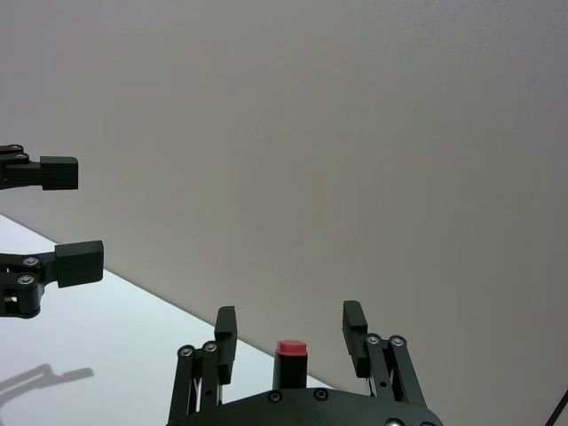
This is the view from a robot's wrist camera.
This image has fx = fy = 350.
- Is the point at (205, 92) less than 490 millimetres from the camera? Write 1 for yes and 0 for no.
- 1
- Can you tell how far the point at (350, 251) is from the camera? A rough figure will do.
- about 315 millimetres
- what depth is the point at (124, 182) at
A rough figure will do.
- about 406 millimetres
